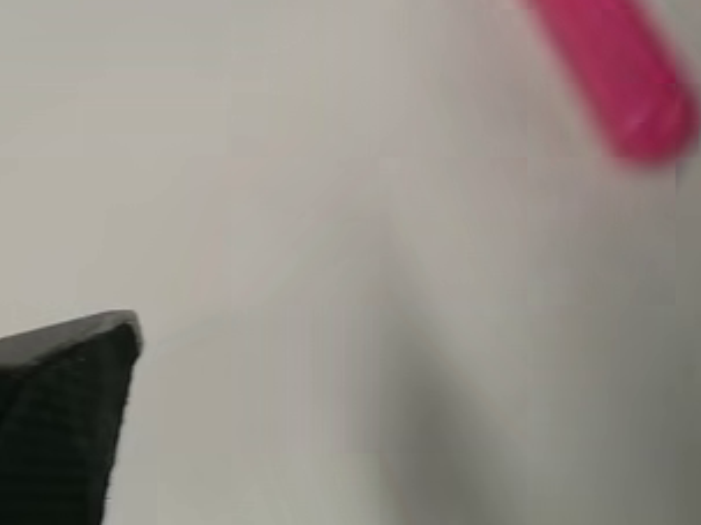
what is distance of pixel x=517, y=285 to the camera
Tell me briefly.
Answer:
181 mm or so.
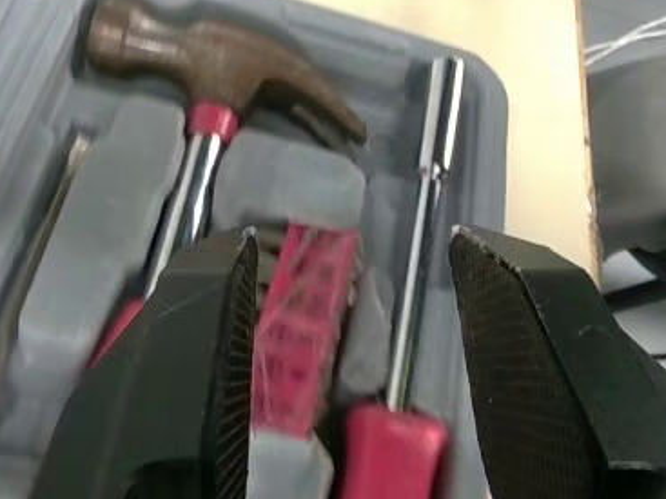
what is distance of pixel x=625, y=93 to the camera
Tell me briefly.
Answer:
331 mm or so.
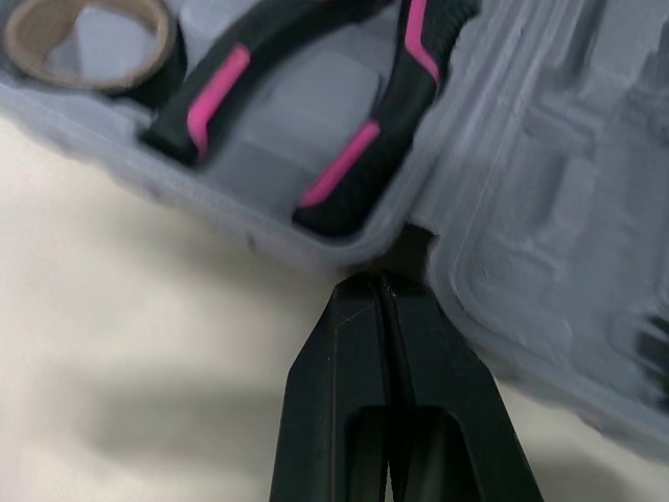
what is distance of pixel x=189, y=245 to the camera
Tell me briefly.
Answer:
97 mm or so.
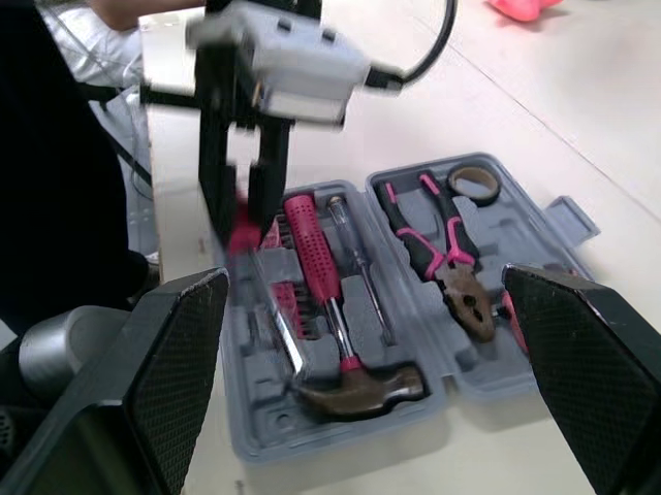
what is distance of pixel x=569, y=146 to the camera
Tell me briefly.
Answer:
392 mm or so.
